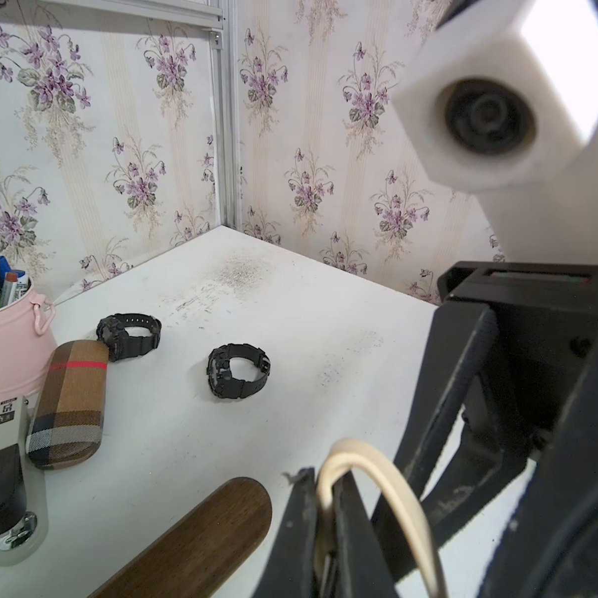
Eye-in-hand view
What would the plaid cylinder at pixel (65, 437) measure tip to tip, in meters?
0.147 meters
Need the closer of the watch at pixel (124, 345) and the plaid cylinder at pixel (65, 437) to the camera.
the plaid cylinder
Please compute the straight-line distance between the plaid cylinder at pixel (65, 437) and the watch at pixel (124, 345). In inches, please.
4.9 inches
